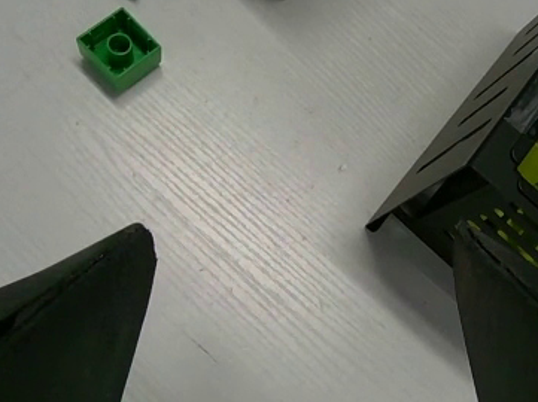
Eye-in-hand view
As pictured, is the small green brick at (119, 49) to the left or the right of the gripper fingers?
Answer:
left
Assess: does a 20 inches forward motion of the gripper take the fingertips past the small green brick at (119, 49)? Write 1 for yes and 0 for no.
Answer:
1
